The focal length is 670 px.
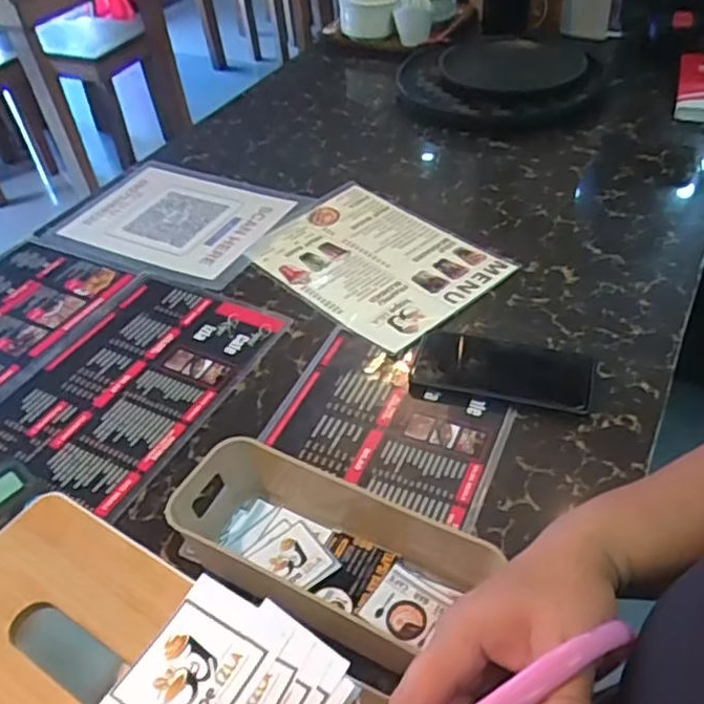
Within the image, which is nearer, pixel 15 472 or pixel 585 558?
pixel 585 558

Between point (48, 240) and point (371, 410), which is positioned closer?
point (371, 410)

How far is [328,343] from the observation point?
0.73m

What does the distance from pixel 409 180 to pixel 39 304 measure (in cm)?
53.2

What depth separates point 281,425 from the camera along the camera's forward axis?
0.64 m

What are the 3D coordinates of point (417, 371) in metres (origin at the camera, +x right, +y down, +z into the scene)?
(0.065, 0.020, 0.665)

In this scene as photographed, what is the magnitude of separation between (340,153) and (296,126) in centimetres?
16.5

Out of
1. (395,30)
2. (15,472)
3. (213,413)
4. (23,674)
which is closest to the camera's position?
(23,674)

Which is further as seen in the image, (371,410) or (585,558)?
(371,410)

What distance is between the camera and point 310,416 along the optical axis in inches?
25.46

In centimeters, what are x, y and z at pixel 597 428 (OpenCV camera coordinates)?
(22.8, 7.1, 61.3)

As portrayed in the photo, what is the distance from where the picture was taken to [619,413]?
2.050 ft

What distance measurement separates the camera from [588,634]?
0.852ft

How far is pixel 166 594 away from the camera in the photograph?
368mm

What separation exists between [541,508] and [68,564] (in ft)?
1.19

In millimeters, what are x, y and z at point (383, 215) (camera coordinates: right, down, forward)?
(43, -187, 915)

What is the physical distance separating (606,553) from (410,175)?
791 millimetres

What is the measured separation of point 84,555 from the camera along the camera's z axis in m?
0.39

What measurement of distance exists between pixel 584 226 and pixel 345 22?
1.04 meters

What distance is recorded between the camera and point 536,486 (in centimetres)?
56.8

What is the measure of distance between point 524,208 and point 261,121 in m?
0.57

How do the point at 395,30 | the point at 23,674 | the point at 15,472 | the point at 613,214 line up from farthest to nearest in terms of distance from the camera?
1. the point at 395,30
2. the point at 613,214
3. the point at 15,472
4. the point at 23,674

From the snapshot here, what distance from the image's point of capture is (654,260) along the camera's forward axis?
2.634 feet
